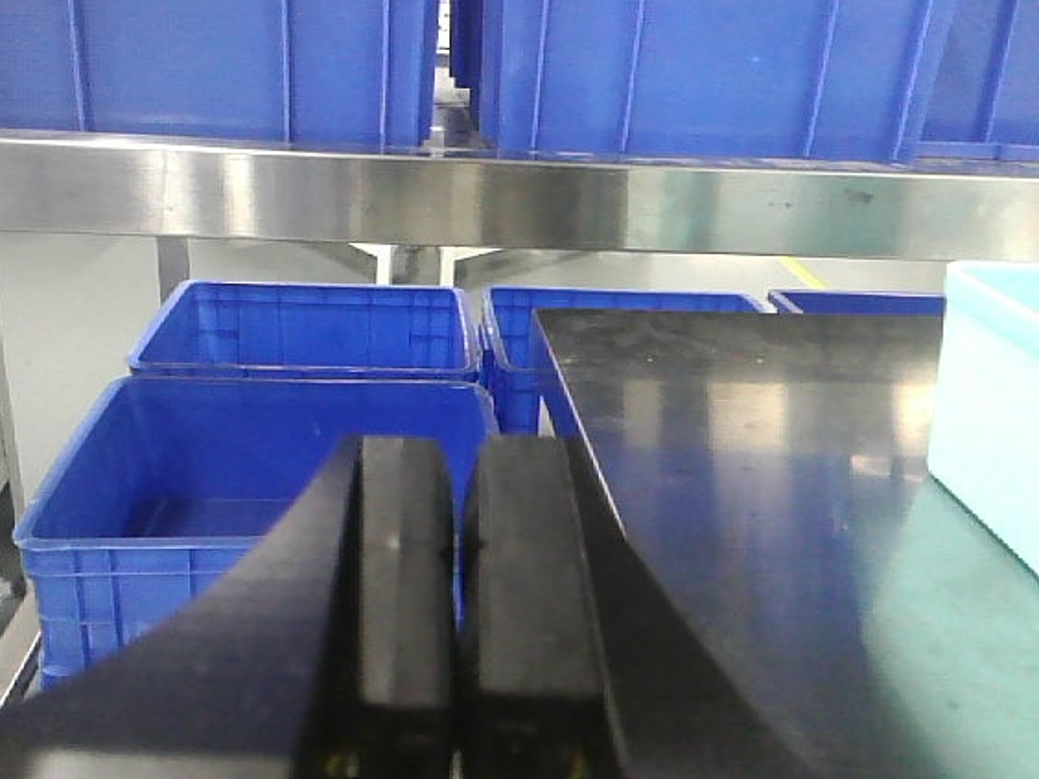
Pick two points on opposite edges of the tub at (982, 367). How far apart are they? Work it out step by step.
Actual size ≈ 11.7 cm
Edge pixels: (982, 262), (982, 523)
Size in the image = 523 - 262 = 261 px
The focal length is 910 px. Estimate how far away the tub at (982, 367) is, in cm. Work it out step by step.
Distance = focal length * actual size / size in the image = 910 * 11.7 / 261 = 40.8 cm
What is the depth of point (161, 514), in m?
1.01
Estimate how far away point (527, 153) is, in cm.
61.4
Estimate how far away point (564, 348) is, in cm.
55.7
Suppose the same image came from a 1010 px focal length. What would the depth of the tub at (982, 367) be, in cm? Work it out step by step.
Distance = focal length * actual size / size in the image = 1010 * 11.7 / 261 = 45.3 cm
